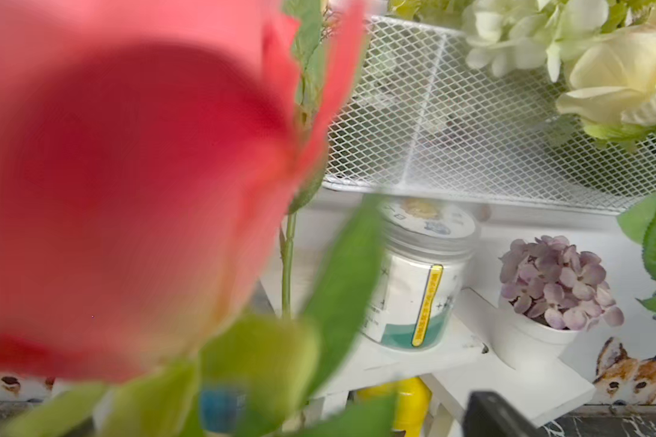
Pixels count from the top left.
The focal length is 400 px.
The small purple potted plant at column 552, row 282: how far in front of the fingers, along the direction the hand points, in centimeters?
Approximately 21.5 centimeters.
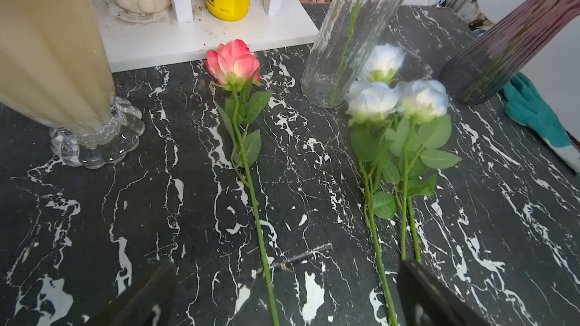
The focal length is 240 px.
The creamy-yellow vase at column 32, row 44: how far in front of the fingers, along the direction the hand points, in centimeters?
Approximately 8.8 centimeters.
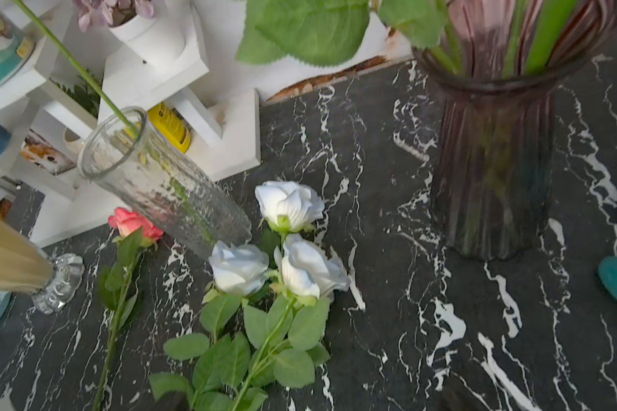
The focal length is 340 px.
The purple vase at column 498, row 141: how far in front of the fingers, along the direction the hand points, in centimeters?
Approximately 15.1 centimeters.
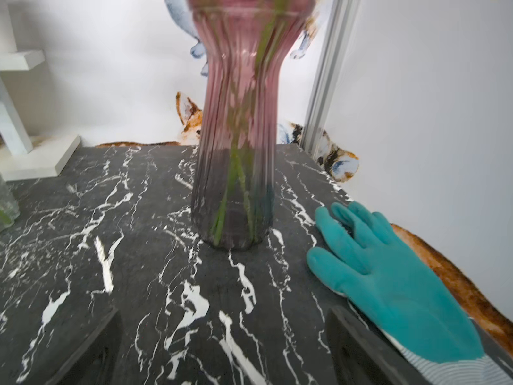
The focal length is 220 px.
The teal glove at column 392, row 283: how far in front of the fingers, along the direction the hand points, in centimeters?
Approximately 9.0 centimeters.
